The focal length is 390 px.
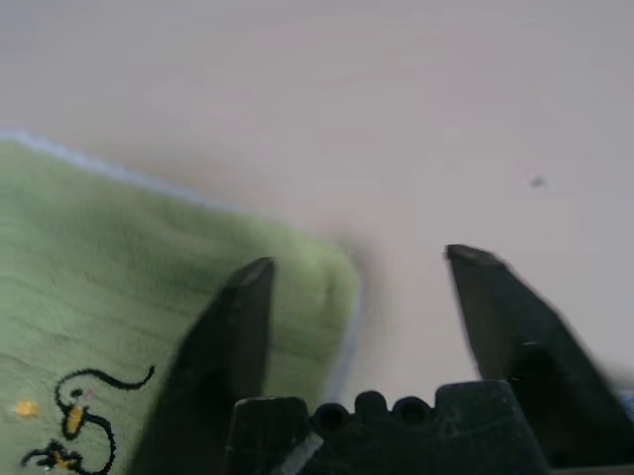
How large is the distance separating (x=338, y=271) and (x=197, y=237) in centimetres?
6.2

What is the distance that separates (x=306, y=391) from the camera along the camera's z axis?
0.150 meters

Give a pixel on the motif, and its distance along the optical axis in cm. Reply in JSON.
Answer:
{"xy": [75, 420], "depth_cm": 12.9}

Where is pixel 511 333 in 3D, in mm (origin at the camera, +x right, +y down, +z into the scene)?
(44, 21, 86)

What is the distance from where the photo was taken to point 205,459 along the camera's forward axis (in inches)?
2.77

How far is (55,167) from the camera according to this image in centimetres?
16.2

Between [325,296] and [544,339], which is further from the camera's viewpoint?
[325,296]

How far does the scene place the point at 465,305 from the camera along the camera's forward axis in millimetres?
114

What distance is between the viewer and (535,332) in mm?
82

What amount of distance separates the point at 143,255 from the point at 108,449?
0.227 ft

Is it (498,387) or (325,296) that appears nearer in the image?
(498,387)

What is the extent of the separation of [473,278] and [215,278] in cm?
9.8

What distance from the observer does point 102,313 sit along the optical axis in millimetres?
144

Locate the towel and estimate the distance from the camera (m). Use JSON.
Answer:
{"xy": [317, 288], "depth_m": 0.166}

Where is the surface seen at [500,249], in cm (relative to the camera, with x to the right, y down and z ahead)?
(9.4, 0.6, 19.3)

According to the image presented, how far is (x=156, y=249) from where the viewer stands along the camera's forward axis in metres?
0.158

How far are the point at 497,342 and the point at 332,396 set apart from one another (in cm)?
7.7

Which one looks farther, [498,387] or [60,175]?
[60,175]

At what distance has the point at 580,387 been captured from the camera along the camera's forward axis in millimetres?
70
